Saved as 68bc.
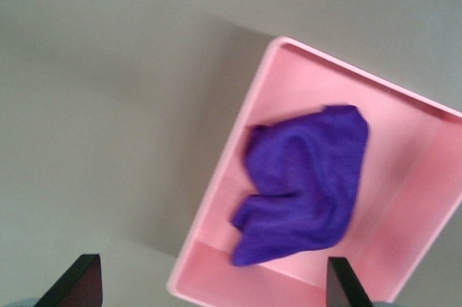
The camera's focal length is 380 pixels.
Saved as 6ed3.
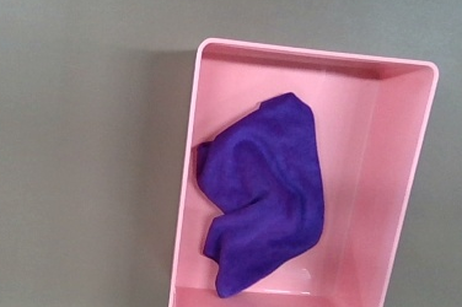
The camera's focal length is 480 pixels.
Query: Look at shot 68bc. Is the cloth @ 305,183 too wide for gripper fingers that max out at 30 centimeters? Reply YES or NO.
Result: NO
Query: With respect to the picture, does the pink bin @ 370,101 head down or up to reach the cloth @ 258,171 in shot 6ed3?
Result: down
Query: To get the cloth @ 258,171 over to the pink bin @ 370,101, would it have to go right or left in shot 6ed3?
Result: right
